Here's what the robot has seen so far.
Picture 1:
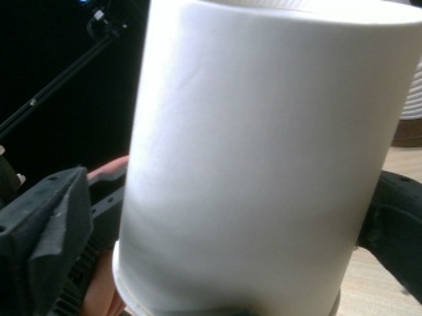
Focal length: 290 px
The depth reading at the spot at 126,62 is 1.4 m.
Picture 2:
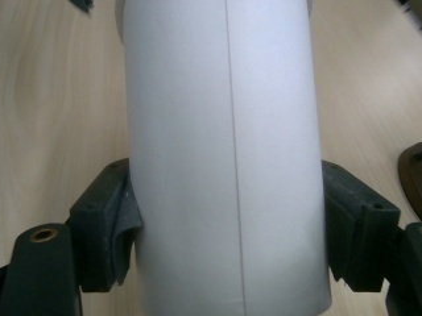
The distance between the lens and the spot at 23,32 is 0.2 m.
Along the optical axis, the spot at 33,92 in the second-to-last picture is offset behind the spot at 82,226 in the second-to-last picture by 1.2 m.
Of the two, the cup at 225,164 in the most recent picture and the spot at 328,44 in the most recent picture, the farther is the spot at 328,44 in the most recent picture.
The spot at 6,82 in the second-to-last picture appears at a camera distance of 1.2 m.
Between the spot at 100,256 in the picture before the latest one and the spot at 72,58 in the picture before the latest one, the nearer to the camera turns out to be the spot at 100,256 in the picture before the latest one.
